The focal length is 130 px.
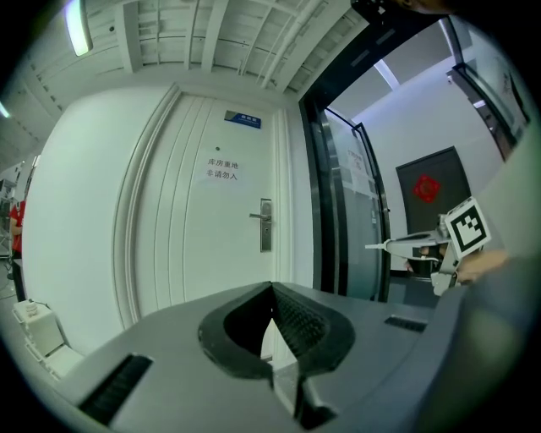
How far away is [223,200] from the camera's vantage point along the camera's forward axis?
0.72m

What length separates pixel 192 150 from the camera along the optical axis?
68.2 centimetres

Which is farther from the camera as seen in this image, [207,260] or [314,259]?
[314,259]

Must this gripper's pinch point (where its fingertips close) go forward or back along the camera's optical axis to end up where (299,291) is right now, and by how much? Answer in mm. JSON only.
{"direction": "back", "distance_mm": 22}

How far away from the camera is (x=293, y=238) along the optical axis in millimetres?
807

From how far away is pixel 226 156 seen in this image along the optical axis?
77.4 centimetres

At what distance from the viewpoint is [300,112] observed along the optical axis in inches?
47.06

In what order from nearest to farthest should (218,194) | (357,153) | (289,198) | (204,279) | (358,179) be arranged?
(204,279) → (218,194) → (289,198) → (358,179) → (357,153)

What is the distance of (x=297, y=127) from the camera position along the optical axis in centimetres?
109.3

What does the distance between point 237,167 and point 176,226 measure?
1.669 feet

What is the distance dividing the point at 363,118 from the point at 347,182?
3.72 metres

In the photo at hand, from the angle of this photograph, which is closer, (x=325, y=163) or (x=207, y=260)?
(x=207, y=260)

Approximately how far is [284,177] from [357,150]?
1030 mm

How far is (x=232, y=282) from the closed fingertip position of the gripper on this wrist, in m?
0.67

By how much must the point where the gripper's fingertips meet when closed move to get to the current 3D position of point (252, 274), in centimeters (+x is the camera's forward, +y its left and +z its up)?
(59.5, 12.4, -28.5)

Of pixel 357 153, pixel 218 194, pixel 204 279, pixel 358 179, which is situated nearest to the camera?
pixel 204 279

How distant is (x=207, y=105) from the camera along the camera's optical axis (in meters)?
0.78

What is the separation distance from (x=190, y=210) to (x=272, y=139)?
2.726 ft

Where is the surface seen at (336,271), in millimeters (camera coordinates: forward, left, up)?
(723, -410, -344)

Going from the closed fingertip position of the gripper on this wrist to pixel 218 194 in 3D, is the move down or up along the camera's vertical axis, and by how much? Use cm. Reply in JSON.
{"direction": "up", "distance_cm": 18.8}

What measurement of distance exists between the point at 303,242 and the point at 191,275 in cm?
70.8

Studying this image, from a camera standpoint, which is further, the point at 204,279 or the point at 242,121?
the point at 242,121

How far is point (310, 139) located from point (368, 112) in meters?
3.58

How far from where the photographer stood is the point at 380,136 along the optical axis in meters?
2.24

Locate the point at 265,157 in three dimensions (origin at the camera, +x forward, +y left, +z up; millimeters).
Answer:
(899, 47, 442)

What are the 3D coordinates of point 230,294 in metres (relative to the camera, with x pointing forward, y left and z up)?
(0.083, 0.031, -0.058)

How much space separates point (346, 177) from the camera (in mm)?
939
